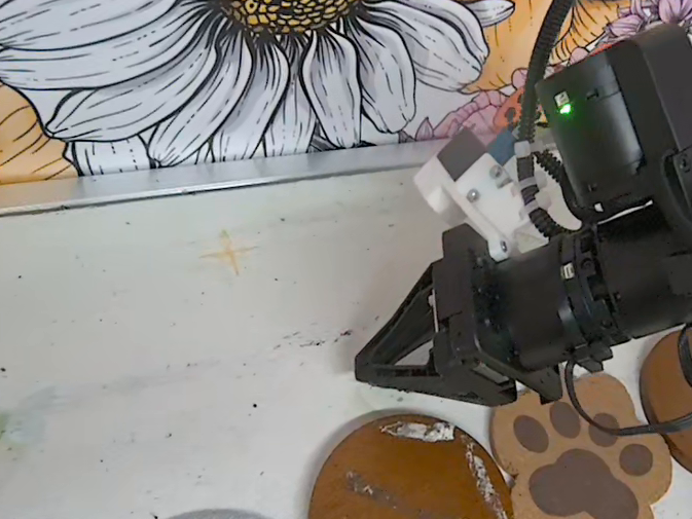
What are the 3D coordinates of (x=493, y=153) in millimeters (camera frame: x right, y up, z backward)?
(86, 57, -392)

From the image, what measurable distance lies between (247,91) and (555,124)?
0.264 metres

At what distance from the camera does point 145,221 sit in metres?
0.483

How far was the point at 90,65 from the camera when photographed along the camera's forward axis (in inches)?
18.27

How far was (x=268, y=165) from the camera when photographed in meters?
0.547

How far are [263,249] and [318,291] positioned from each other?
4.7cm

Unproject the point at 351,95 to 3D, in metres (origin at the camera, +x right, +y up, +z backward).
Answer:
(0.009, 0.115, -0.536)

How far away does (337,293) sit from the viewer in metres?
0.466

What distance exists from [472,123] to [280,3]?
20.5 centimetres

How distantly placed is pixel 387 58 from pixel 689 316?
0.304 metres

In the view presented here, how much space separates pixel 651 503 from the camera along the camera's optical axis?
1.268 ft

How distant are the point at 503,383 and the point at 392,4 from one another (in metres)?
0.266

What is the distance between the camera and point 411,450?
0.389 meters

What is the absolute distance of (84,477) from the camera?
0.379m

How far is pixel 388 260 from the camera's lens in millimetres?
487

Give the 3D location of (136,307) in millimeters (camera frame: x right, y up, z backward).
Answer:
(-115, -27, -443)

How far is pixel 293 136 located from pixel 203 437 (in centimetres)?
23.8

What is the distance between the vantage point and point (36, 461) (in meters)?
0.383
